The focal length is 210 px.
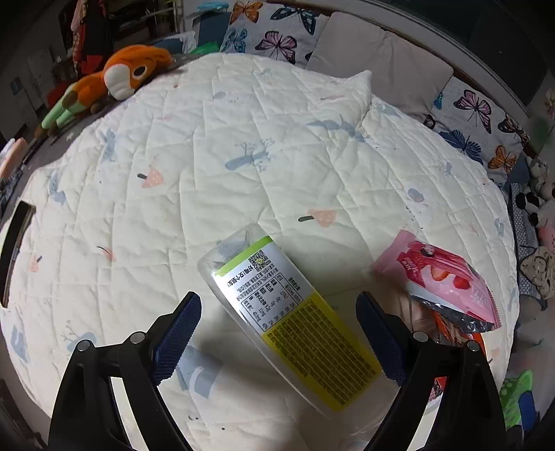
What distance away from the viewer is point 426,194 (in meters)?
0.211

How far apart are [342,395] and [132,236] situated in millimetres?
200

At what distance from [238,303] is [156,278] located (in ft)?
0.312

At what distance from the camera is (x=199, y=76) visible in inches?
11.32

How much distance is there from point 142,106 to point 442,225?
0.455 metres

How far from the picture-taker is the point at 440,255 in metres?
0.128

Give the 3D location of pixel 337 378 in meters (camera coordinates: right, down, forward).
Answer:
(0.029, 0.069, 0.084)

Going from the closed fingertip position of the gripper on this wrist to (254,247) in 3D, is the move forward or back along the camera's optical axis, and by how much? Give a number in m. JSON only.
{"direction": "back", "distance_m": 0.023}

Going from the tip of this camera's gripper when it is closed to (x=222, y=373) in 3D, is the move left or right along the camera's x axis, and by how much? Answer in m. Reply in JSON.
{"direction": "left", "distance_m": 0.038}

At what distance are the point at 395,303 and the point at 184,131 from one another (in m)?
0.290

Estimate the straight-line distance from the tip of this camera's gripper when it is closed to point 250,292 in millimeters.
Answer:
35

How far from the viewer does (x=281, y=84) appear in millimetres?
280

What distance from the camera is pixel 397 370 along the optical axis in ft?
0.199

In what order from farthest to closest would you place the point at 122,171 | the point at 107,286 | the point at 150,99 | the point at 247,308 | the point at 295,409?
the point at 150,99
the point at 122,171
the point at 107,286
the point at 295,409
the point at 247,308

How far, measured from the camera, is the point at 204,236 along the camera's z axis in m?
0.168

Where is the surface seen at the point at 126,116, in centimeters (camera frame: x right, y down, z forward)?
(-23.6, -18.7, 23.4)

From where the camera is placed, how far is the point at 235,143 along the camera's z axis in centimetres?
21.4

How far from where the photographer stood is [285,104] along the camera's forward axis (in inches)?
9.89

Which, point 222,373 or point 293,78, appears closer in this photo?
point 222,373

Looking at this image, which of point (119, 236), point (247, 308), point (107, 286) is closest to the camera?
point (247, 308)

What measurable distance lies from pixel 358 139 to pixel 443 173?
0.150 metres

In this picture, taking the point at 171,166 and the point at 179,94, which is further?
the point at 179,94

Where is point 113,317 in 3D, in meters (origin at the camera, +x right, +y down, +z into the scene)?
(-0.137, 0.068, 0.130)

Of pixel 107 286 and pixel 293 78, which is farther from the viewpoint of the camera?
pixel 293 78

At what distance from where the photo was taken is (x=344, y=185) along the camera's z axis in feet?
0.650

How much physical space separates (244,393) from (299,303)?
89mm

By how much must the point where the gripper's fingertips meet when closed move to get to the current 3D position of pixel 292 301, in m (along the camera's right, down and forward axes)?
(0.008, -0.003, -0.032)
